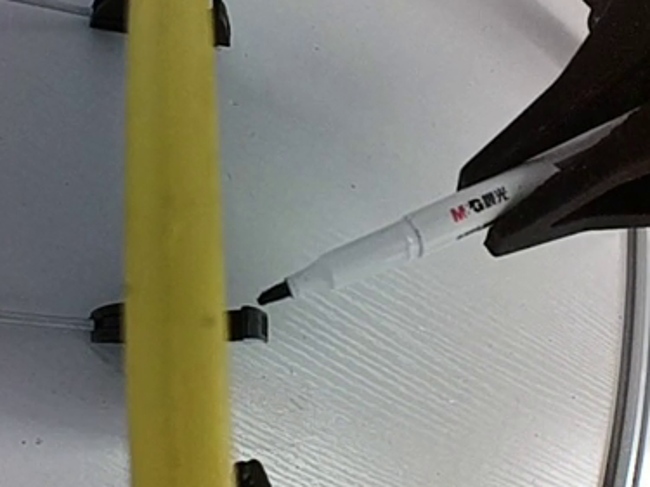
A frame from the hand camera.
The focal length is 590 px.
### From where this photo was taken, how far away is pixel <25, 477>?
About 19.5 cm.

### Tell me the distance from the camera to pixel <643, 262>.
About 45.3 cm.

### Checking: how far is pixel <590, 387> from my camera right now?
About 38.2 cm.

### What's the straight distance from pixel <590, 387> over to pixel <330, 470>?
About 21.7 cm.

### Let me know the depth of pixel <330, 470>.
About 26.5 cm.

### distance from camera to pixel <260, 130>?
About 29.9 cm.

### What's the distance to pixel <543, 214> from the camera position?
About 12.5 cm.

